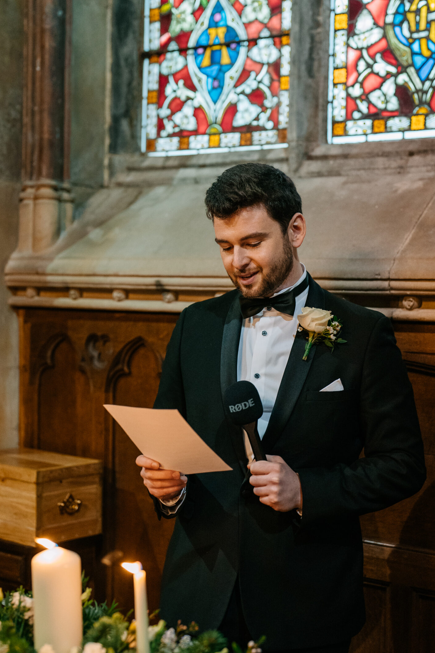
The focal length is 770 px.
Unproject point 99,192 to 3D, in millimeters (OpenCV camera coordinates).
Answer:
(-552, -628, 3617)

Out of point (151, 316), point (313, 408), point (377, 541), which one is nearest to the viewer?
point (313, 408)

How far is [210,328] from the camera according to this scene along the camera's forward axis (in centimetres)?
194

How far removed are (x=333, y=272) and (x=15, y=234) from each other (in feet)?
5.29

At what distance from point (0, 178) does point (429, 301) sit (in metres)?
1.97

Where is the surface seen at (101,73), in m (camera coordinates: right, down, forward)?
(-0.54, -1.17, 3.58)

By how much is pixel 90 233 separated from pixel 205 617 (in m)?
2.07

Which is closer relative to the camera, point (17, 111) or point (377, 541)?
point (377, 541)

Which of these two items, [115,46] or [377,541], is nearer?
[377,541]

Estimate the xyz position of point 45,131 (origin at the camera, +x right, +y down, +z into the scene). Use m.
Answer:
(-0.76, -0.86, 3.41)

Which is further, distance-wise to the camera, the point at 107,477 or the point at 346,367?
the point at 107,477

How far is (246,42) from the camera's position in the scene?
329 cm

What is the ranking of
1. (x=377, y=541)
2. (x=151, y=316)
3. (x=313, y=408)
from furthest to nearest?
(x=151, y=316)
(x=377, y=541)
(x=313, y=408)

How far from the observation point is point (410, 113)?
2.88 metres

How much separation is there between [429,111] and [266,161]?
0.68 metres

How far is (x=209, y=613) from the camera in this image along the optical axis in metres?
1.74

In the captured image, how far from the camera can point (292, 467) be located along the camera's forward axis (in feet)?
5.76

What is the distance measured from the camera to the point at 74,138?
3497 millimetres

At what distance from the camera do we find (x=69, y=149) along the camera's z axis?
3475 mm

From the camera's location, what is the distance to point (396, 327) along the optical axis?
2552mm

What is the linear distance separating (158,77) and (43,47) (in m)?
0.53

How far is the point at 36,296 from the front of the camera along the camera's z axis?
3425 mm

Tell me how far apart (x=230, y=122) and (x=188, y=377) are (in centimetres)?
175
